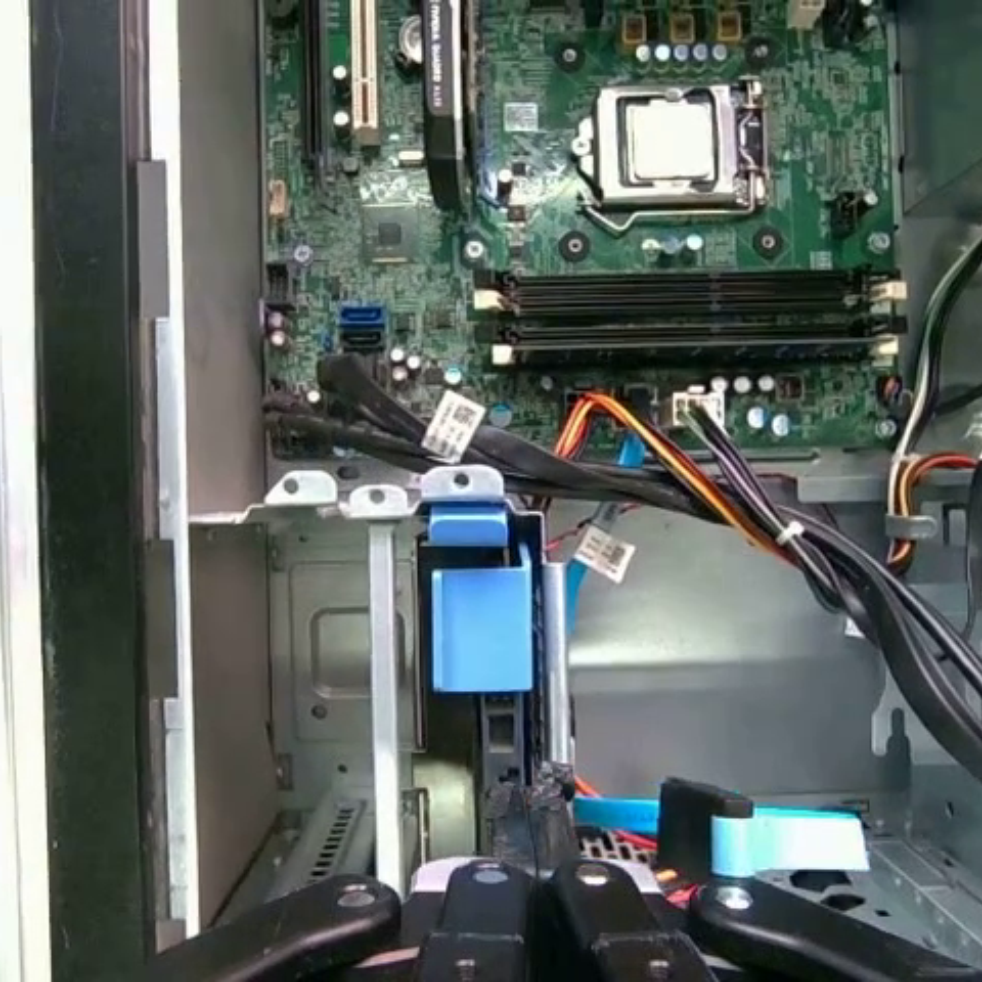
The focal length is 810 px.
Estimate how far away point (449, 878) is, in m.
0.116
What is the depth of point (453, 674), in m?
0.171
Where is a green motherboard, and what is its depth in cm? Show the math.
Position in the image: (361, 234)
Edge pixels: (266, 226), (895, 226)
Apparent size = 895 - 266 = 629 px
Physical size: about 24.3 cm
Distance from the camera = focal length * physical size / apparent size = 810 * 24.3 / 629 = 31.3 cm
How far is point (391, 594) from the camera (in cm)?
17.4
